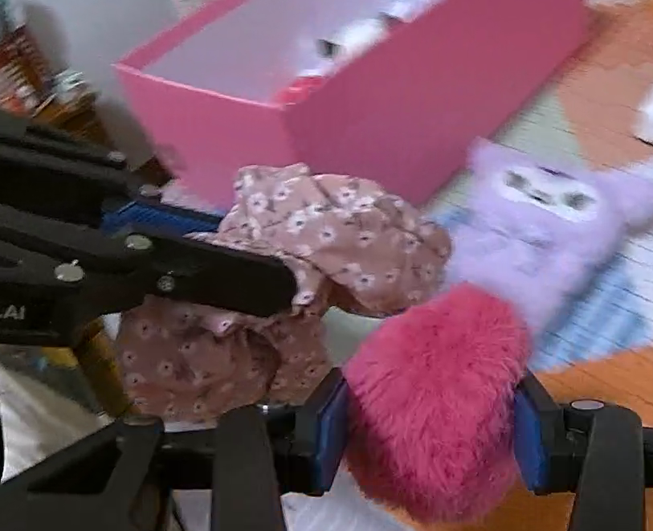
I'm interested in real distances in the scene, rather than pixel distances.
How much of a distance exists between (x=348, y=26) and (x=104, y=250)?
418 mm

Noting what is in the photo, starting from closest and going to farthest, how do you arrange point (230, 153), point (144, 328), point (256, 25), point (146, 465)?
point (146, 465)
point (144, 328)
point (230, 153)
point (256, 25)

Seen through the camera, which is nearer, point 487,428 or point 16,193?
point 487,428

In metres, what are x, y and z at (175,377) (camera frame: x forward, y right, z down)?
(0.182, -0.048, 0.035)

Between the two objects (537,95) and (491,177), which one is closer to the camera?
(491,177)

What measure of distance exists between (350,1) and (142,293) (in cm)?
41.9

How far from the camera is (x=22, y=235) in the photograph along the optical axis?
134 millimetres

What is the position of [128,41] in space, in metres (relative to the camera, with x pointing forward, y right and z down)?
(1.544, -0.573, -0.614)

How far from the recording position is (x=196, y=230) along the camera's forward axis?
0.191m

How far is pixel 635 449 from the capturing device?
0.078 meters

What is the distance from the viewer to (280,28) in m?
0.459

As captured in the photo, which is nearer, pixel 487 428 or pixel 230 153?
pixel 487 428

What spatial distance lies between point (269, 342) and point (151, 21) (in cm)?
161.5

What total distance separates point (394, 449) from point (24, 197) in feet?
0.470

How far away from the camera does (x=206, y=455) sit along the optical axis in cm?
9.3

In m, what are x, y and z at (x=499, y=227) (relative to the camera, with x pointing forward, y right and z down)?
(0.270, 0.080, -0.017)

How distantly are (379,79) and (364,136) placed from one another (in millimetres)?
29

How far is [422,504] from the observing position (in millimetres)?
118

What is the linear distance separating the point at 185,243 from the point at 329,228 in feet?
0.137

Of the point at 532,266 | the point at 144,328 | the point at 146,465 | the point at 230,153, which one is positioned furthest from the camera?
the point at 230,153

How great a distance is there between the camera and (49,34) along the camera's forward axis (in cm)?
138.7

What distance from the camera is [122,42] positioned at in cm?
153.0

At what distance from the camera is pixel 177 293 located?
6.39 inches
